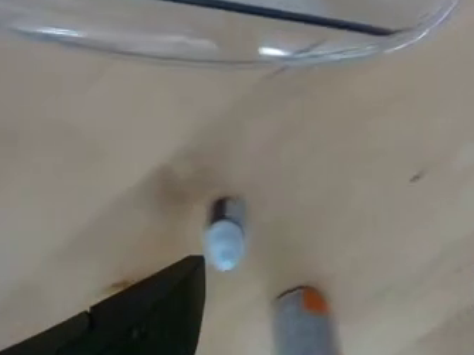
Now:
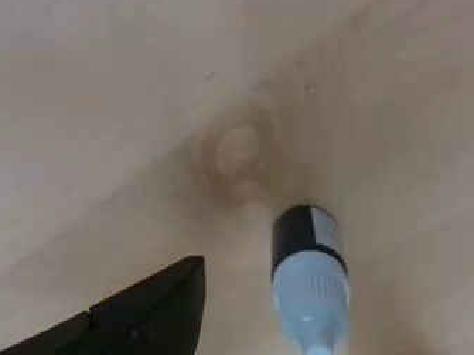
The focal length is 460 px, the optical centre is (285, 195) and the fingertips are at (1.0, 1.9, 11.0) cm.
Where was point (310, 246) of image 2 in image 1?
[223, 218]
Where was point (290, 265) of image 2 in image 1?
[214, 226]
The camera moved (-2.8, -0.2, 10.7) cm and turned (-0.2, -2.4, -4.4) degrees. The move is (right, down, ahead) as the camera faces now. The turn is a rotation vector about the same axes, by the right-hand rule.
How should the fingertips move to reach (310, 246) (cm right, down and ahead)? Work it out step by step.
In image 1: (223, 218)
Lens distortion: small
Without the rotation = (223, 218) rotated by (0.2, 2.4, 4.4) degrees = (241, 212)
Shift in x = 241 - 310 = -69 px
Pixels from centre = 241 - 285 = -44 px
Depth = (focal length * move right - pixels from centre * move ahead) / shift = (460 * (-2.8) - (-44) * 10.7) / (-69) = (-1288 - (-470.8)) / (-69) = -817.2 / (-69) = 11.8 cm
Right of the camera = (x - centre x) * depth / focal length = (310 - 285) * 11.8 / 460 = 0.6 cm
Down from the camera = (y - centre y) * depth / focal length = (246 - 195) * 11.8 / 460 = 1.3 cm
From the fingertips = (right, down, depth) - fingertips = (0.6, 1.3, 11.8) - (1.0, 1.9, 11.0) = (-0.4, -0.6, 0.8) cm
If I closed now, would that point be between the fingertips? maybe
